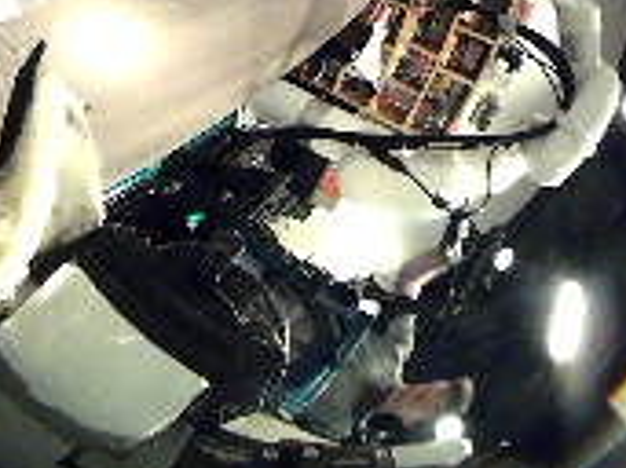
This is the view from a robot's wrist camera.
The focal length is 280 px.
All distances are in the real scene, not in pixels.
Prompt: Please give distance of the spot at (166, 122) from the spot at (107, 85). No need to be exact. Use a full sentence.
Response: The straight-line distance between the spot at (166, 122) and the spot at (107, 85) is 93mm.

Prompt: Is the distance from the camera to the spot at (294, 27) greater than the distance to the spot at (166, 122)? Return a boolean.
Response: true

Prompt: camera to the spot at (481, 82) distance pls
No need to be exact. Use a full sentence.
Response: Measured from the camera, the spot at (481, 82) is 2046mm away.

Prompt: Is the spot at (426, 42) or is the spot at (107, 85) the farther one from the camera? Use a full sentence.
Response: Of the spot at (426, 42) and the spot at (107, 85), the one sitting further away is the spot at (426, 42).

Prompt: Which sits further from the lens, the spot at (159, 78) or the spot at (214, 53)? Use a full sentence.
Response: In terms of distance to the camera, between the spot at (214, 53) and the spot at (159, 78) the larger belongs to the spot at (214, 53).

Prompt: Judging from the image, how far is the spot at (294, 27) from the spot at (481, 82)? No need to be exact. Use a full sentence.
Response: Measured in 3D, the distance from the spot at (294, 27) to the spot at (481, 82) is 2379mm.

